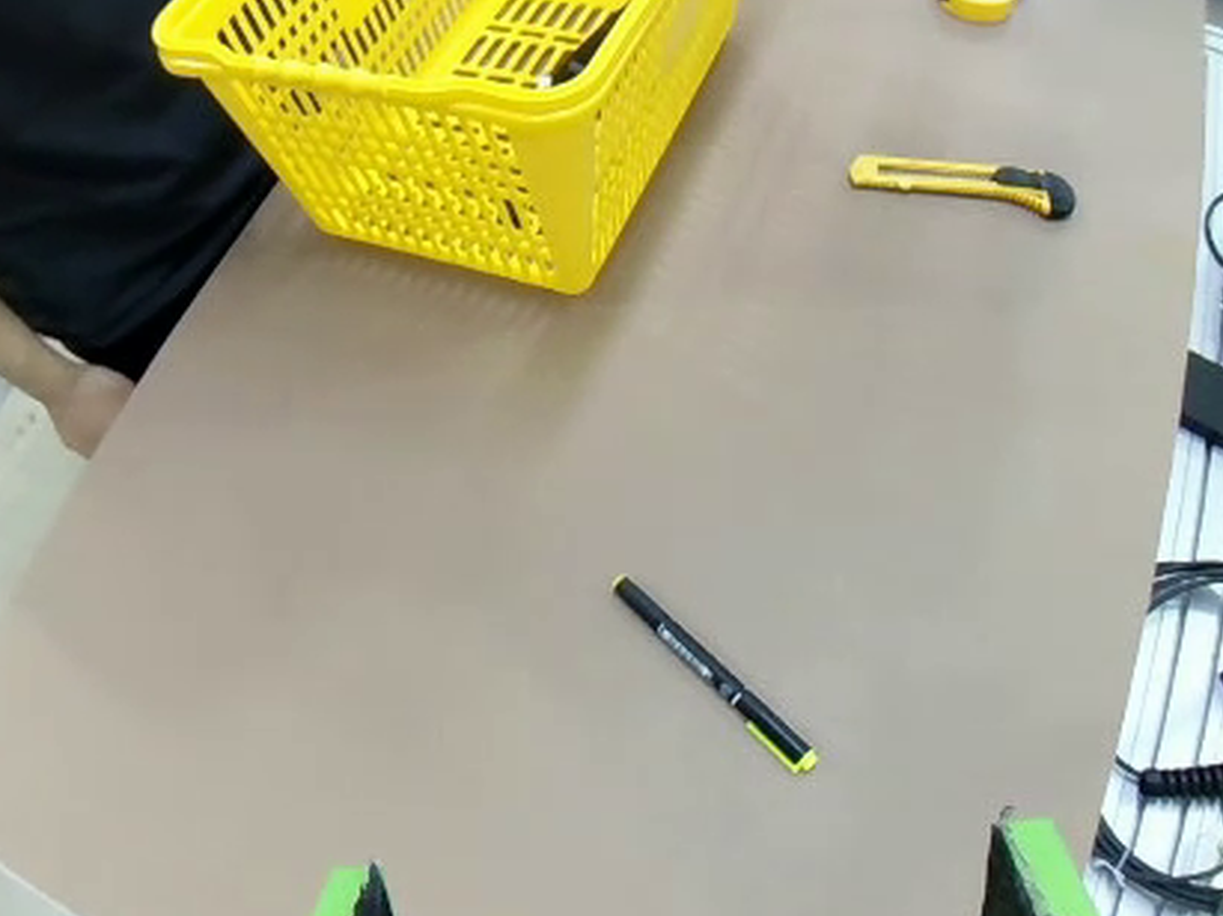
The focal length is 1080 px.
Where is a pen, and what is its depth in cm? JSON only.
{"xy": [679, 643], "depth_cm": 52.1}
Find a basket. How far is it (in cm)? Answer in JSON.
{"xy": [391, 28], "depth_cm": 65.6}
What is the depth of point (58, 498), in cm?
163.3
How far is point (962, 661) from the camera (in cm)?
51.2
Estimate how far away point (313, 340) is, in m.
0.625
